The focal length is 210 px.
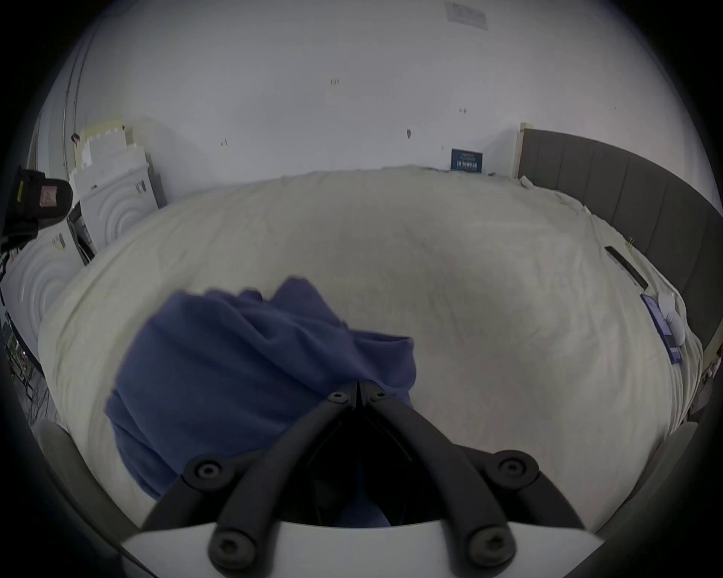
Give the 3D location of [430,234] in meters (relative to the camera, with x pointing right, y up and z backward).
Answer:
(0.101, 0.081, -0.297)

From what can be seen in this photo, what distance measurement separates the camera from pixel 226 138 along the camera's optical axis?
32.06 inches

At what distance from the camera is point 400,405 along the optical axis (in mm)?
76

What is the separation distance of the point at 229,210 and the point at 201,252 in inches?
9.17

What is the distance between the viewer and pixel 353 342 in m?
0.14

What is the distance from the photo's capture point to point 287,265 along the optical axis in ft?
0.82

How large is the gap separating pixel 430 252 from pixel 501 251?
11.0cm

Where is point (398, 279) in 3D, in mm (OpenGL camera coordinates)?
(39, 11, -222)

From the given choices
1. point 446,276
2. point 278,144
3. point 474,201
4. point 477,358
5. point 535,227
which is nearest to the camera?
point 477,358

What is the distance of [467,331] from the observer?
0.549 feet

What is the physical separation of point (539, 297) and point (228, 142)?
1.38 m

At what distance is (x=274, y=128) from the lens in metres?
0.81

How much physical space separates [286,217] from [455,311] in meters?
0.33

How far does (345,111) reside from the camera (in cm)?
76.9

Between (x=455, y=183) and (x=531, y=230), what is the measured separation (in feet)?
1.08

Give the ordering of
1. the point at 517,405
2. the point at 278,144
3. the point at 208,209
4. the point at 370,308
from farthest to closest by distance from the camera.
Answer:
the point at 278,144 > the point at 208,209 > the point at 370,308 > the point at 517,405

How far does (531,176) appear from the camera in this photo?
675 millimetres

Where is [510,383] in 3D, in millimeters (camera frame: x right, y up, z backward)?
(112, -71, -127)

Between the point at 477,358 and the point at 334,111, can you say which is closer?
the point at 477,358

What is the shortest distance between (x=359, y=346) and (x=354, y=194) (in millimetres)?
414

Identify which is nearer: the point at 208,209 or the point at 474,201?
the point at 474,201

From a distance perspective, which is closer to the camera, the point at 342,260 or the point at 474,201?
the point at 342,260

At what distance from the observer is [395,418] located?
2.69 inches
